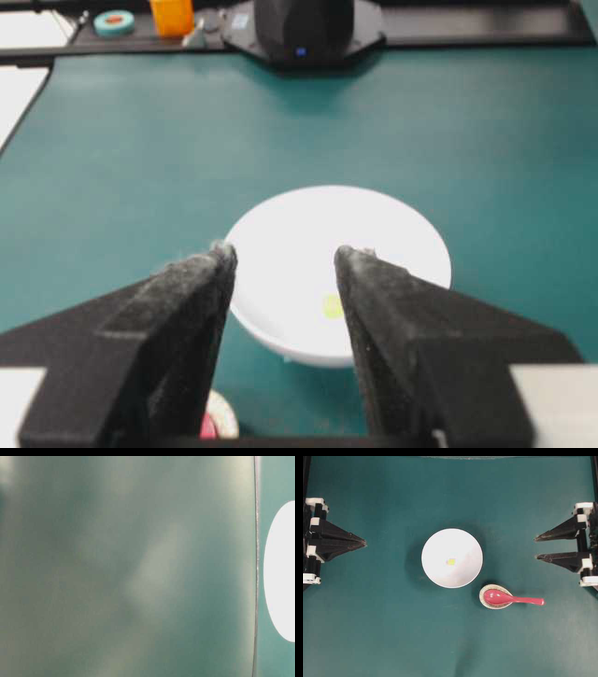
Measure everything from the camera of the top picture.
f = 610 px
The range from the camera to the bowl @ x=374, y=234 is 45.9 centimeters.
From the bowl @ x=374, y=234 to the point at x=188, y=36 it is 45.4 centimeters.
Along the camera's viewing axis, the point at x=347, y=70 is 72.7 centimeters out.
In this image, the depth of the point at x=582, y=268 is roughly 47.9 centimeters.
Of the point at x=455, y=162 and the point at x=281, y=69, the camera is closer to the point at x=455, y=162.
The distance between the lens and the point at x=188, y=36 is 78.0 centimeters.
The point at x=266, y=397 has a depth from the camera of 40.0 centimeters.
Measured in 3D, the distance from the point at x=281, y=69 to the point at x=266, y=397 is 44.9 centimeters.
